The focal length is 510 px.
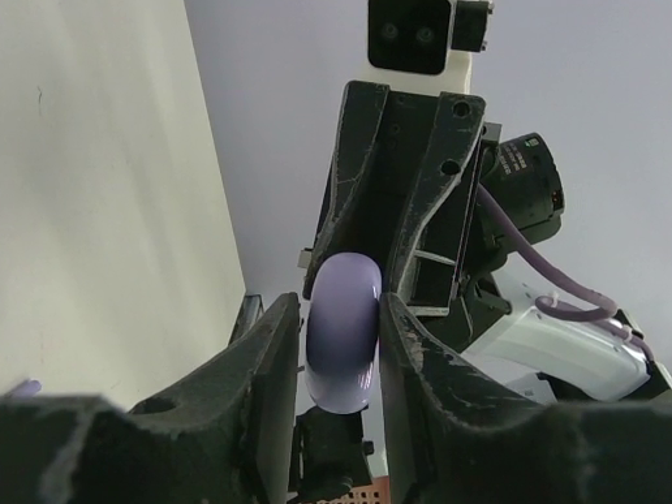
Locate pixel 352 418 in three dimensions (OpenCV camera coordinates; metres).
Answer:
(0.017, 0.169, 0.523)

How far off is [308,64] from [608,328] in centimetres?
48.5

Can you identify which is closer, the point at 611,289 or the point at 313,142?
the point at 313,142

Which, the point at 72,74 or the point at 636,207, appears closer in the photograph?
the point at 72,74

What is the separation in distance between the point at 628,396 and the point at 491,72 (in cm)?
44.8

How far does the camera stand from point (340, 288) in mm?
142

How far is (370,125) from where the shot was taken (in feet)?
0.745

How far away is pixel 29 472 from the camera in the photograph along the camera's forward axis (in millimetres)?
32

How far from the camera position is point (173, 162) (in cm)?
49.3

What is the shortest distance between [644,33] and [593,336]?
492mm

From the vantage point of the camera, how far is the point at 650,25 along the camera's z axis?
662 millimetres

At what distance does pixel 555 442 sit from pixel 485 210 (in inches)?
11.12

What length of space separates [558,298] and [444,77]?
24.3 cm

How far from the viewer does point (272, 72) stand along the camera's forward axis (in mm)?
679

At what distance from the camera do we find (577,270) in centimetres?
81.1

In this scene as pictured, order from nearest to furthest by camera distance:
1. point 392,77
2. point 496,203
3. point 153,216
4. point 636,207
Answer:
point 392,77, point 496,203, point 153,216, point 636,207

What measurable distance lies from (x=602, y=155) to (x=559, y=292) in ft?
1.354

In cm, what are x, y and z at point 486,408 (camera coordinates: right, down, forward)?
(2.1, 2.2, 7.0)

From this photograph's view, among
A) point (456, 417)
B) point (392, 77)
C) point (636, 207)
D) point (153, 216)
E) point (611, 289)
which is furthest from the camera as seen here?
point (611, 289)

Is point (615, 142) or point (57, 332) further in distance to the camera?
point (615, 142)

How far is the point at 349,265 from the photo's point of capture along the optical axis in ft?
0.482

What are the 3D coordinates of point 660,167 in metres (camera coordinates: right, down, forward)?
(0.488, -0.127, 0.743)

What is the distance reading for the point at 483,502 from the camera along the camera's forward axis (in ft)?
0.168
